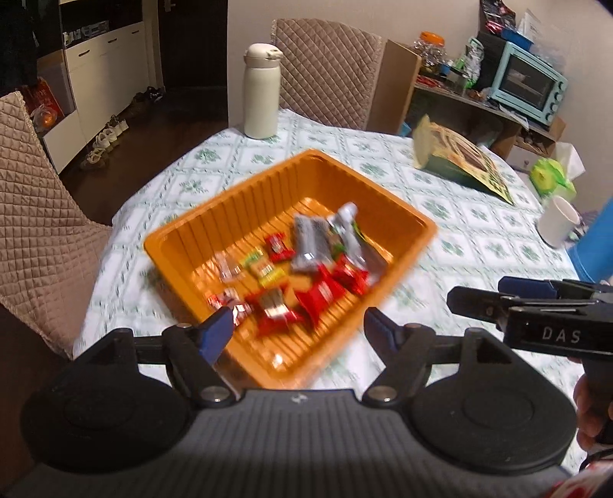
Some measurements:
The white bottle at <261, 92> vs point <360, 221>: is the first one farther from the camera? -> yes
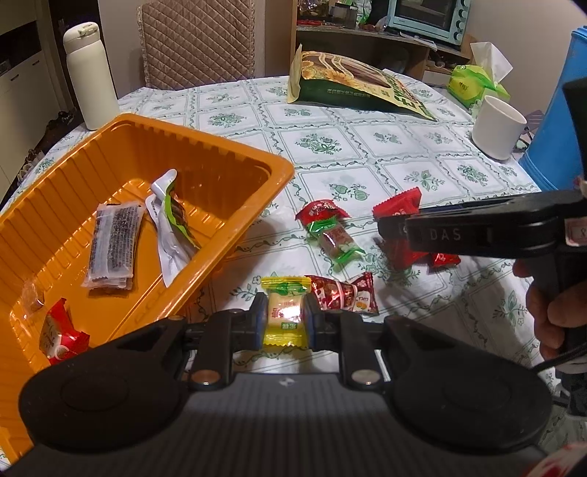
The orange tray at <235, 145> vs the green-patterned tablecloth at <367, 147>: is the first one farther from the camera? -> no
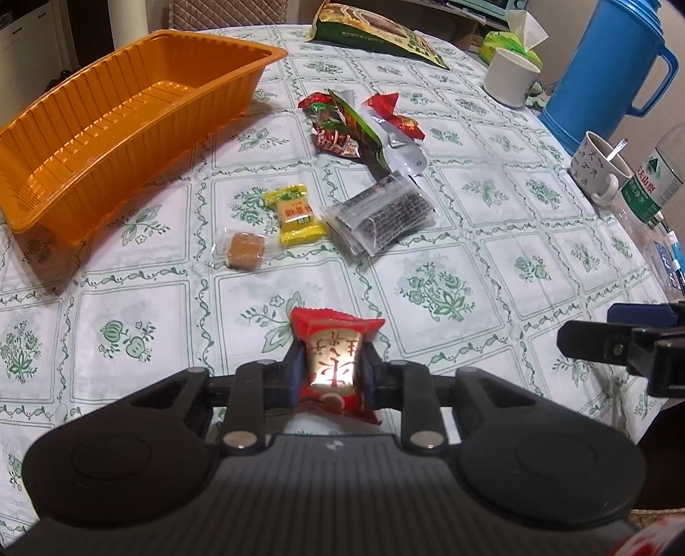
The red snack packet at <334, 355> vs the dark seaweed pack at <381, 214>: is the first one farther from the camera? -> no
